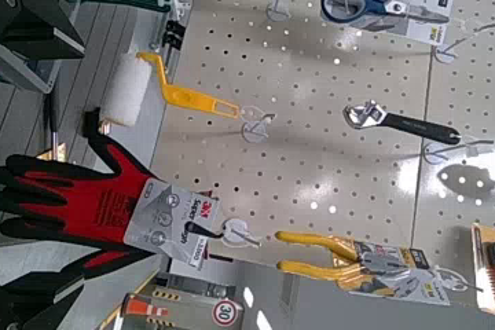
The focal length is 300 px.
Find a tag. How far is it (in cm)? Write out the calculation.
Pixel: (171, 206)
Opposite edges: (161, 252), (183, 189)
Size in the image = sqrt((183 - 161)^2 + (252 - 189)^2) = 67 px
Physical size: about 7.2 cm
Depth = focal length * physical size / size in the image = 300 * 7.2 / 67 = 32.2 cm
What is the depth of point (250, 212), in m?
0.425
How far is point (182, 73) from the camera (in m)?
0.448
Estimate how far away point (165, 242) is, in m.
0.318
